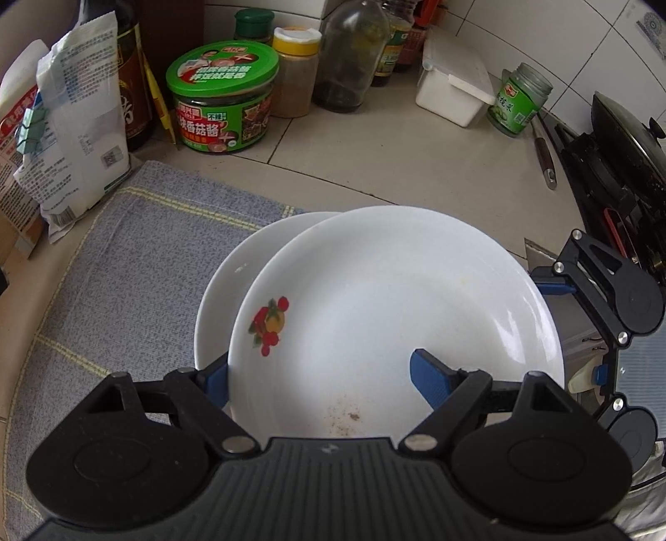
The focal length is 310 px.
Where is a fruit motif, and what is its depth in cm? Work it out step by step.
Location: (269, 325)
Edge pixels: (259, 347), (275, 299)
Span in the image = sqrt((275 - 259)^2 + (347 - 299)^2) = 51 px
Physical span ≈ 2.3 cm
Depth = focal length * physical span / span in the image = 310 * 2.3 / 51 = 14.0 cm
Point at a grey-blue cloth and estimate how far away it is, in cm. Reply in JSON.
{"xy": [125, 271], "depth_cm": 19.6}
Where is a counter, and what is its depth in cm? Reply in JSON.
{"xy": [375, 167], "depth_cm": 29.6}
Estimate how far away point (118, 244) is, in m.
0.20
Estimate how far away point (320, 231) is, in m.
0.15
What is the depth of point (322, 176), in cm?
27.5
